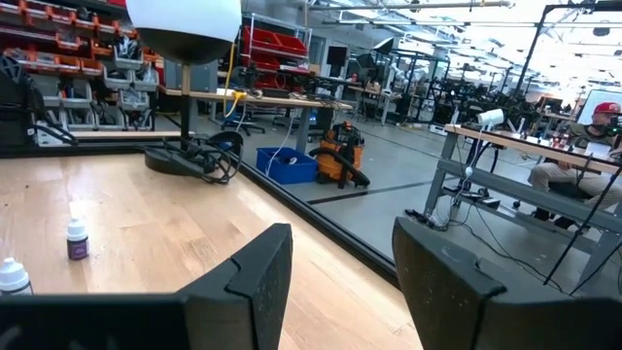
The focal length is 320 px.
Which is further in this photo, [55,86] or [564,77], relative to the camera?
[564,77]

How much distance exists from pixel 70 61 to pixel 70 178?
1808 mm

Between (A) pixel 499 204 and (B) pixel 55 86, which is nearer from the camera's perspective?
(B) pixel 55 86

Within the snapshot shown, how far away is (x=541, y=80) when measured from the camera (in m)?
3.99

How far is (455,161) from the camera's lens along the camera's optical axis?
2.38m

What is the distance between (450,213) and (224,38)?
2.50 meters

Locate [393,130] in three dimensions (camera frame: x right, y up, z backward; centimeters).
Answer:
(132.5, 75.8, -515.0)

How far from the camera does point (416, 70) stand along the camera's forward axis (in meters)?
4.87

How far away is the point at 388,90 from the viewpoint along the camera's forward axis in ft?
16.02

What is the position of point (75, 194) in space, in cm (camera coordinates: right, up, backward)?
(-35.3, -2.7, -46.4)

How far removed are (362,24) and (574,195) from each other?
3.92 meters

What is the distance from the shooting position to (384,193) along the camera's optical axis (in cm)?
296.8

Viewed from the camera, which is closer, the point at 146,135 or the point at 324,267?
the point at 324,267

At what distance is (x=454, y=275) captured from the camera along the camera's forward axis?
0.223ft

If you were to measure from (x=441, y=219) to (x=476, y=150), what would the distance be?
0.65m

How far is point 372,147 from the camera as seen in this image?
458.8 cm

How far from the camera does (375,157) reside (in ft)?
13.56

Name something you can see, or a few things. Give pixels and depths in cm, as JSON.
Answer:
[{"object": "table", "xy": [554, 151], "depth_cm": 171.6}]
